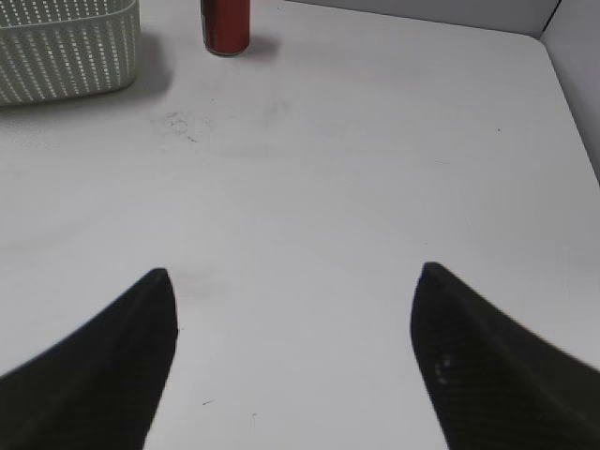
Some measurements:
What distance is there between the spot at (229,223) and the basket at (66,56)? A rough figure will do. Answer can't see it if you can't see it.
220 millimeters
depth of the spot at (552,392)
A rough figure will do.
67 millimeters
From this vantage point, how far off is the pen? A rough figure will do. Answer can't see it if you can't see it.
can't see it
